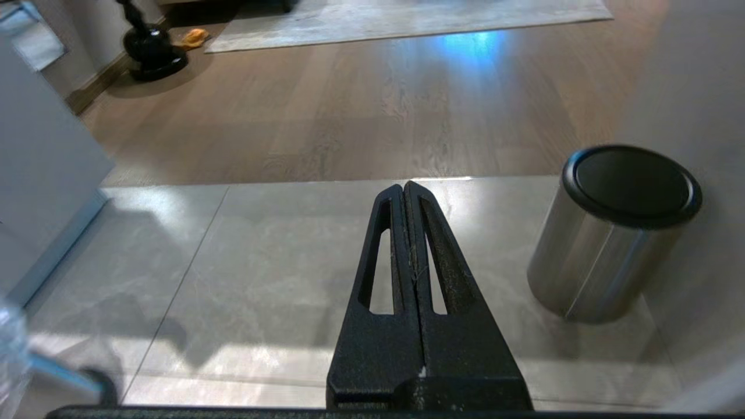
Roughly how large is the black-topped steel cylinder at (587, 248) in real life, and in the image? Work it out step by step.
Physical size ≈ 35.6 cm
Edge pixels: (546, 307), (656, 153)
Size in the image = sqrt((656 - 546)^2 + (307 - 153)^2) = 189 px
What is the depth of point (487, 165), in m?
1.105
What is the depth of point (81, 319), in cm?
91.6
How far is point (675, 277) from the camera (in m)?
0.690
